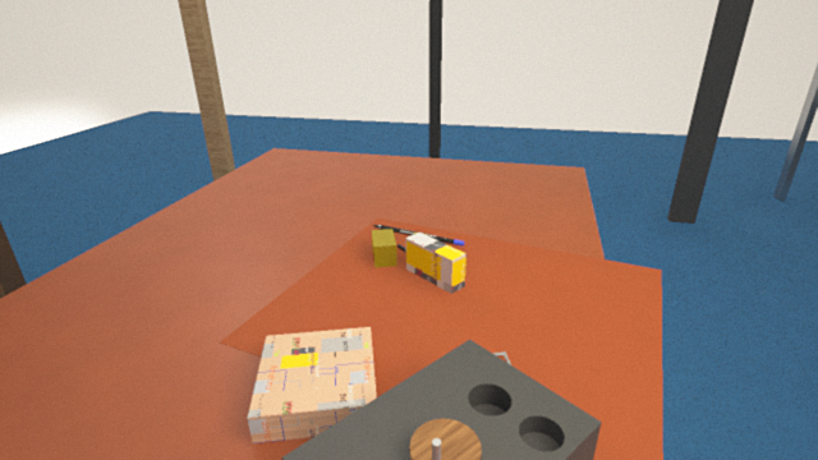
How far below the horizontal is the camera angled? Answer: 25 deg.
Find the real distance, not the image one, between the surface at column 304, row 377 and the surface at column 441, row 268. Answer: 22.2cm.
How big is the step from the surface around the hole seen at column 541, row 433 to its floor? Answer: 1.6cm.
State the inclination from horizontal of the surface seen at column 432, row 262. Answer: 90 deg.
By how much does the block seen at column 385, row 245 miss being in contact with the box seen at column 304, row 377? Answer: 16.5cm.
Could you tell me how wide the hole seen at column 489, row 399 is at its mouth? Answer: 3.2cm.
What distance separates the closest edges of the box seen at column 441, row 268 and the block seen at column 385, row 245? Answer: 1.6cm.
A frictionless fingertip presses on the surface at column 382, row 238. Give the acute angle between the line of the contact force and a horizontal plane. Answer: 90 deg.
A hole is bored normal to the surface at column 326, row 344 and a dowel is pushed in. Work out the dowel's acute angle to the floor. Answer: 90 deg.
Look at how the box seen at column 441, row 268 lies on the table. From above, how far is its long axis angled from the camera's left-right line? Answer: 48 deg.
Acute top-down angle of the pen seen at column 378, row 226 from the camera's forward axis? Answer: 63 deg.
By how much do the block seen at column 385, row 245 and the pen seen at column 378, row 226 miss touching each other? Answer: 4.5cm.
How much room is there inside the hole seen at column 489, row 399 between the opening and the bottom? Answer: 2.1cm.
